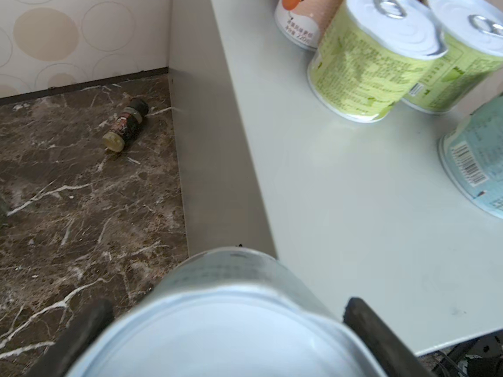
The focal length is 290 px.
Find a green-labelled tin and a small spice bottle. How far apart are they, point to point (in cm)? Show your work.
Green-labelled tin: pixel (483, 36), depth ~ 21.6 cm
Small spice bottle: pixel (124, 130), depth ~ 55.0 cm
Difference across the image ~ 38.3 cm
Depth difference = 55.0 - 21.6 = 33.4 cm
Straight-line distance = sqrt(difference across the image**2 + depth difference**2) = sqrt(38.3**2 + 33.4**2) = 50.8 cm
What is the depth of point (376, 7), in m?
0.205
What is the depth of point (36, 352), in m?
0.387
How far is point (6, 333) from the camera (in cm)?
39.0
